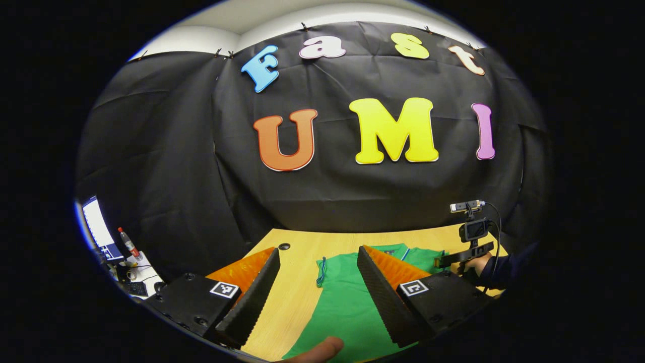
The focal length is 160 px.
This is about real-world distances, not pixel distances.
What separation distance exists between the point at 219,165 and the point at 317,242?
0.661 meters

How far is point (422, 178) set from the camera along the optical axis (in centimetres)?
55.0

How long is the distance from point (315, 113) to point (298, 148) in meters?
0.191

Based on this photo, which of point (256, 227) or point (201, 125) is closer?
point (201, 125)

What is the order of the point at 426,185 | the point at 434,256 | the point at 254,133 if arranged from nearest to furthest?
the point at 434,256, the point at 426,185, the point at 254,133

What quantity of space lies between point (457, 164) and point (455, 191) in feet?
0.431

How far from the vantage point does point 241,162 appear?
715 millimetres

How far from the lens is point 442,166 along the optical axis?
20.36 inches

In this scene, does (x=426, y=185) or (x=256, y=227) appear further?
(x=256, y=227)

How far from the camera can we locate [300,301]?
13.41 inches

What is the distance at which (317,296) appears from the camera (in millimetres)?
359

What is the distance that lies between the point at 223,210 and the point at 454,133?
1184 millimetres

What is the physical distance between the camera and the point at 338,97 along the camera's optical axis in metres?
0.578

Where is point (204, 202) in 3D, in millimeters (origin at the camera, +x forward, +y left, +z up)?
(659, 596, -100)

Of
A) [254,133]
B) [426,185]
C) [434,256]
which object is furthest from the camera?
[254,133]

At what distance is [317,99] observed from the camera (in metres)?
0.607

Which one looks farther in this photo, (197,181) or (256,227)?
(256,227)

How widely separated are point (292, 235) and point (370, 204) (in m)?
0.396

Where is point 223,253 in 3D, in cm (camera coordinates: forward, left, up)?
(73.5, 57.3, -45.1)

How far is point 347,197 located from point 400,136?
34.9cm

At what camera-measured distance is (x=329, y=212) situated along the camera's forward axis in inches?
27.45

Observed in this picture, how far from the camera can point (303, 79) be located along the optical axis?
601 mm

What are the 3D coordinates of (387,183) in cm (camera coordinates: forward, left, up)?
(59.1, -25.5, 0.8)
